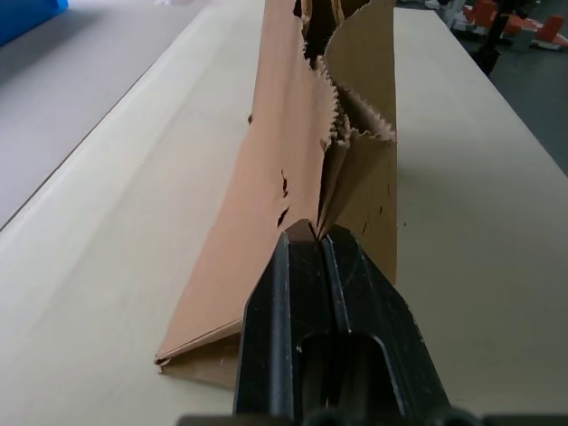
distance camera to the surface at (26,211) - 21.8 centimeters.
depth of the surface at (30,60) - 36.9 centimeters.
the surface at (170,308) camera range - 17.5 centimeters.
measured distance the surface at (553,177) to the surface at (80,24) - 54.3 centimeters.
